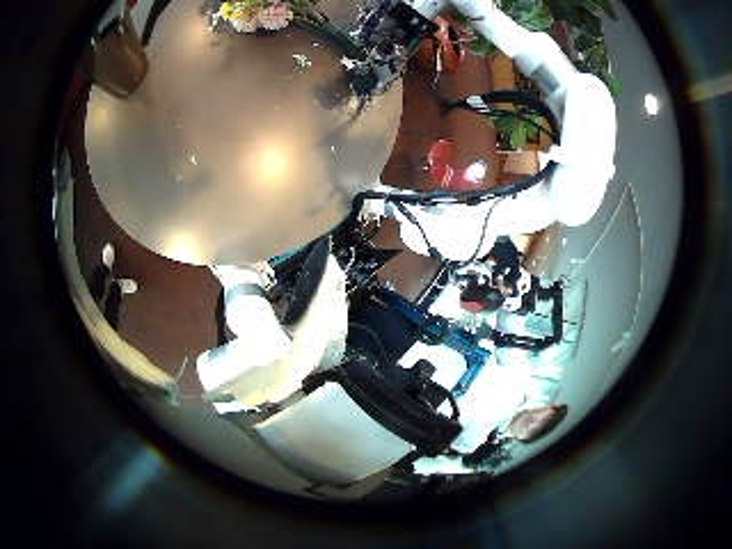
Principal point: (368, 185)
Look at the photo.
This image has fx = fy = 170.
1. Which is nearer to us in this shot, the spot at pixel (298, 216) or the spot at pixel (410, 90)?
the spot at pixel (298, 216)
2. How much distance separates the camera from the spot at pixel (408, 110)?
approx. 173.0 centimetres
3. With the spot at pixel (357, 74) as zero, what's the depth of the spot at pixel (442, 131)?
approx. 195.3 centimetres
4. How far is the spot at pixel (383, 78) from me, looking through this camera?
approx. 36.2 centimetres
5. What's the depth to the spot at pixel (364, 74)?
approx. 35.1 centimetres
